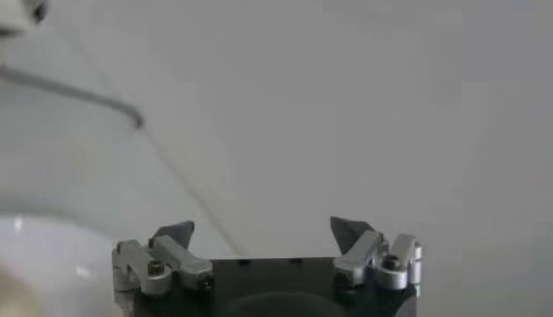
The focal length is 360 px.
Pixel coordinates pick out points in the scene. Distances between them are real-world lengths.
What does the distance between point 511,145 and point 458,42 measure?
15.2 centimetres

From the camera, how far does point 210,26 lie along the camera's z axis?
0.547 metres

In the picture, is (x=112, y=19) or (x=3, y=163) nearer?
(x=3, y=163)

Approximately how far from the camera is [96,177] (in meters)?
0.467

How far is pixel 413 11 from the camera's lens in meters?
0.480

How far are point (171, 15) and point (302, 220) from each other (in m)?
0.384

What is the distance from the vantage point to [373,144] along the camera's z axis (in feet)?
1.718

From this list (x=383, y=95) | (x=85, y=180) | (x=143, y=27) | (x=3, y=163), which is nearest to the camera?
(x=3, y=163)

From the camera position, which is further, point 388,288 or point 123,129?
point 123,129

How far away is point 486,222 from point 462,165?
8.5 cm

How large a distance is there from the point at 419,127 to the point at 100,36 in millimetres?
531

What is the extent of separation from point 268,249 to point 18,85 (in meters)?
0.445

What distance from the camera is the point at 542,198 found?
0.486 metres

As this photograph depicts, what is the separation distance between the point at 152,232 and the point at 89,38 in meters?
0.366

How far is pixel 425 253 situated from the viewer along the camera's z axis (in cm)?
53.2

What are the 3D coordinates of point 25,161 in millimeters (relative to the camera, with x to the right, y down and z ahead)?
(-292, 3, 400)

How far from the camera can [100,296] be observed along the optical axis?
1.119 ft

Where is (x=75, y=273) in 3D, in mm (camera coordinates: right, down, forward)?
(-193, 111, 334)

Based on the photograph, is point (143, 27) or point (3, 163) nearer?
point (3, 163)

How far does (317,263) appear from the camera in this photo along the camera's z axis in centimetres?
17.4

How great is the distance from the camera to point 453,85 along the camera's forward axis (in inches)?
19.11

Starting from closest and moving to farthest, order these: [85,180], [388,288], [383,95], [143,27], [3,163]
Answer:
[388,288] < [3,163] < [85,180] < [383,95] < [143,27]

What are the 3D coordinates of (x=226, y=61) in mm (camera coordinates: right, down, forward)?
(-79, -150, 553)
